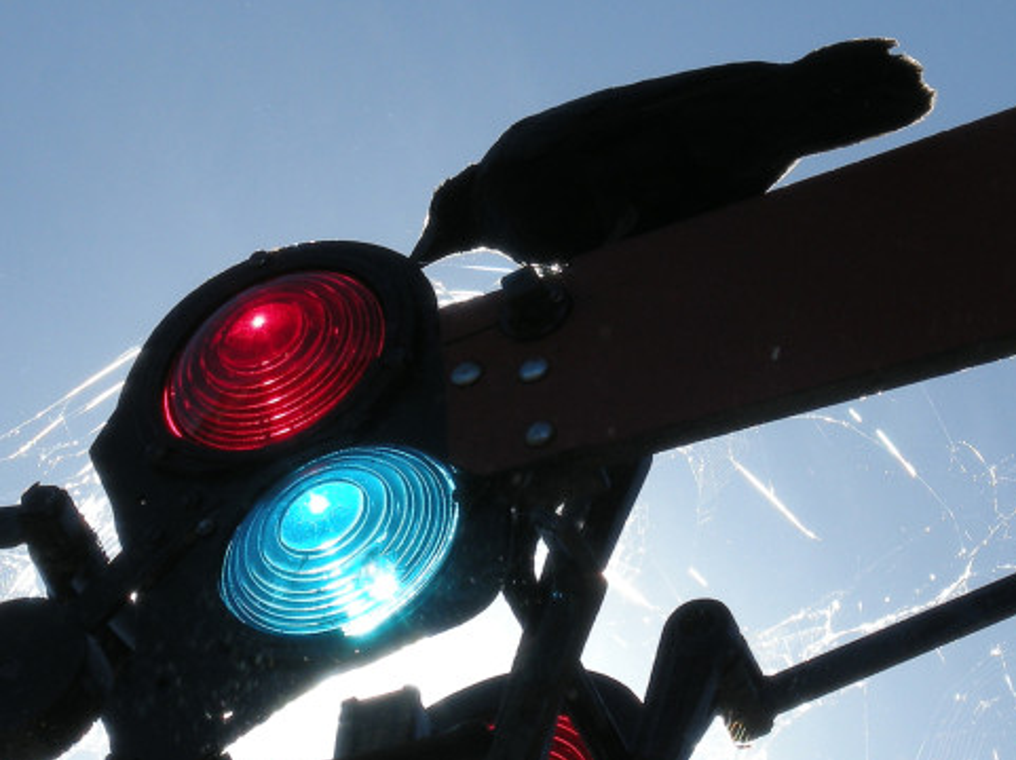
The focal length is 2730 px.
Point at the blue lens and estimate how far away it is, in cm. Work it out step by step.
Pixel: (341, 543)
Endpoints: (229, 606), (453, 482)
Size in pixels = √((453 − 229)² + (606 − 482)²) = 256 px
True size ≈ 19.5 cm
Depth = focal length × true size / size in pixels = 2730 × 19.5 / 256 = 207.9 cm
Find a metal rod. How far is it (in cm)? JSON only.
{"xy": [987, 604], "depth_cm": 228.4}
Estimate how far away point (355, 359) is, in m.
2.212
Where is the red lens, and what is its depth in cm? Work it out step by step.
Pixel: (273, 362)
Endpoints: (170, 427), (374, 296)
Size in pixels = √((374 − 170)² + (427 − 296)²) = 242 px
True size ≈ 19.8 cm
Depth = focal length × true size / size in pixels = 2730 × 19.8 / 242 = 223.4 cm
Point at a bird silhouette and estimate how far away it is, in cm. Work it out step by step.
Pixel: (668, 148)
Endpoints: (423, 229), (917, 68)
Size in pixels = √((917 − 423)² + (229 − 68)²) = 520 px
True size ≈ 45.1 cm
Depth = focal length × true size / size in pixels = 2730 × 45.1 / 520 = 236.8 cm
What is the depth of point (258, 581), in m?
2.080
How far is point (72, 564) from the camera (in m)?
2.140
